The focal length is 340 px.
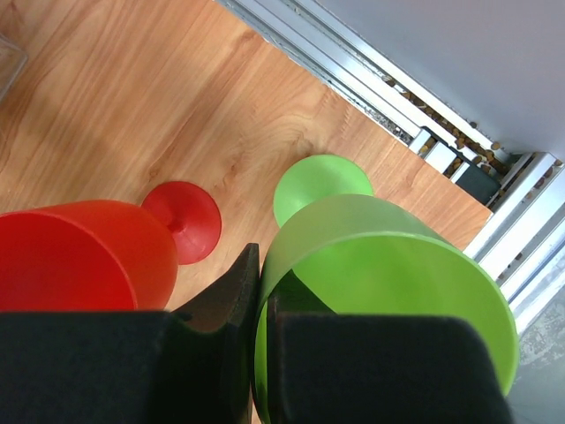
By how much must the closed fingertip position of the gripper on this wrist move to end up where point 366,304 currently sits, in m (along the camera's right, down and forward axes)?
(0.046, 0.024, 0.009)

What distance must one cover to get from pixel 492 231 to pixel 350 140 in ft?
0.483

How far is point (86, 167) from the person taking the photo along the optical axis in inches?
11.87

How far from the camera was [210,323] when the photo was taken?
6.9cm

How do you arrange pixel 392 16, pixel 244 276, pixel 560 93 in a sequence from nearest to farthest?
pixel 244 276, pixel 560 93, pixel 392 16

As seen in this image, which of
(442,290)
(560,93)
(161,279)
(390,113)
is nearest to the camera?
(442,290)

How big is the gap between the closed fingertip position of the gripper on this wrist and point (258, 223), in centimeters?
15.4

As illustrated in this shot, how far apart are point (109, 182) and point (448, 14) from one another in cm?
28.9

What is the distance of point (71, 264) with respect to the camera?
7.56 inches

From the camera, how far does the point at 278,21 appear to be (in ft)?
1.009

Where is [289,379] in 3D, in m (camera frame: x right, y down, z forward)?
(0.001, 0.015, 0.030)

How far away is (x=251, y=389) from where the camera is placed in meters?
0.097

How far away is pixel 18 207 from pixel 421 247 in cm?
34.2

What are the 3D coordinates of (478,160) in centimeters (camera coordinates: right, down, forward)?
(19.2, -4.8, 33.0)

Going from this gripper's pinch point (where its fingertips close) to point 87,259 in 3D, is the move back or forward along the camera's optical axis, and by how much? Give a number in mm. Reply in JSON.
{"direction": "forward", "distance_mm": 51}

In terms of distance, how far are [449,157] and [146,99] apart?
27.0 centimetres

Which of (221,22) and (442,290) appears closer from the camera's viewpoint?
(442,290)

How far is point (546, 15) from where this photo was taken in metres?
0.164

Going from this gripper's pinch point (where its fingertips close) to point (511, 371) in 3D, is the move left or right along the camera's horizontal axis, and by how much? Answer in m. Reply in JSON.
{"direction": "right", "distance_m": 0.072}

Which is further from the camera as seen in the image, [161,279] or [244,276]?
[161,279]

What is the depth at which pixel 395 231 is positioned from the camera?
0.301 ft

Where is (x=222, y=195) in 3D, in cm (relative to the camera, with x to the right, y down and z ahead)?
(-5.0, -1.2, 30.0)

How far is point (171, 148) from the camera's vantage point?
295 mm

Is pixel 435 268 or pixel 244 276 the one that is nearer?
pixel 244 276

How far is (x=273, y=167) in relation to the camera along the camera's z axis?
0.965ft

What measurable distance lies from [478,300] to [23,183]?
0.359m

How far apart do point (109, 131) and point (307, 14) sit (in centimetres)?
21.1
